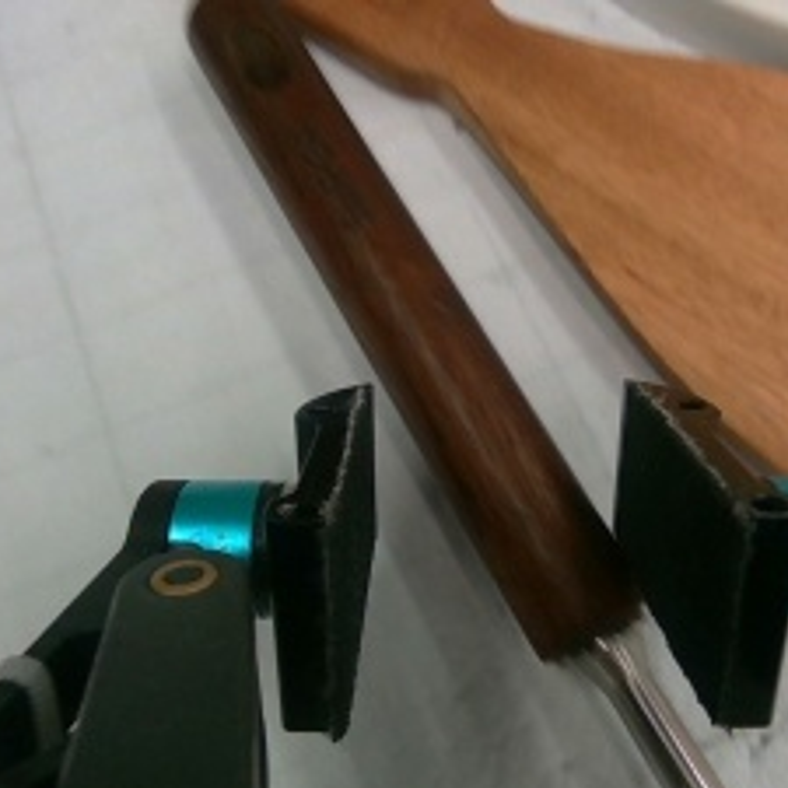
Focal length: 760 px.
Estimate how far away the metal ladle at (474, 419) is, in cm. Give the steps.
True size ≈ 1.5 cm
Edges: (426, 447), (520, 394)
Size in pixels = √((520 - 426)² + (447 - 394)²) = 108 px
Depth = focal length × true size / size in pixels = 760 × 1.5 / 108 = 10.6 cm
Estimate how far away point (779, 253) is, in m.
0.12
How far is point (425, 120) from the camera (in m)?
0.14
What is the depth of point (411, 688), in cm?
11.0
